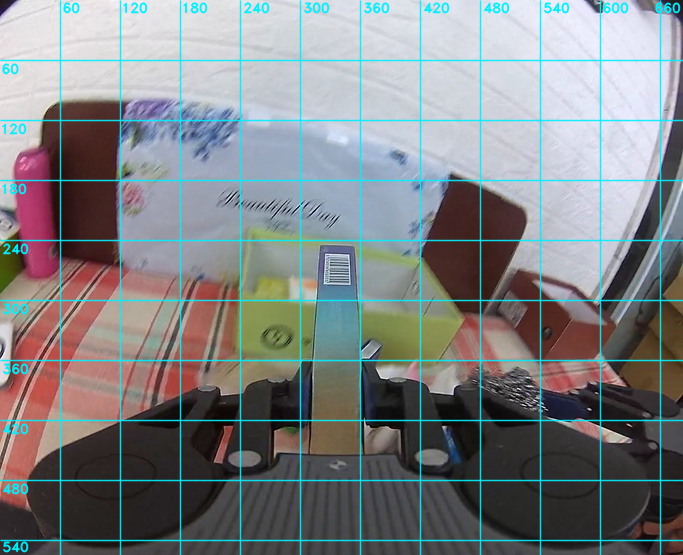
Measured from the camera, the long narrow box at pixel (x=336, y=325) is 5.6 inches away.
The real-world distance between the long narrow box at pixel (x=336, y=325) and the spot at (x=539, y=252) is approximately 25.9 inches.
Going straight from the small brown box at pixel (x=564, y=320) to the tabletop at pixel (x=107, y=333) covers 28.0 inches.
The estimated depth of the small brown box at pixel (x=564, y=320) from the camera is 18.7 inches.
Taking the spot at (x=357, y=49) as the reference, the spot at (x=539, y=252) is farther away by 10.5 inches.
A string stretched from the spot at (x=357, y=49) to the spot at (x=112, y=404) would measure 20.3 inches.
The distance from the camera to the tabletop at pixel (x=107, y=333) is 12.0 inches.
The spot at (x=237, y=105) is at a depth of 13.9 inches.
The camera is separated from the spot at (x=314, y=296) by 16.7 inches.
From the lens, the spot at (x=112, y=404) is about 9.4 inches away.
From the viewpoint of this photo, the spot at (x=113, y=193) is 14.0 inches away.
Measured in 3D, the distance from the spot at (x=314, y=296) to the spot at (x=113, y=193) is 13.0 inches.
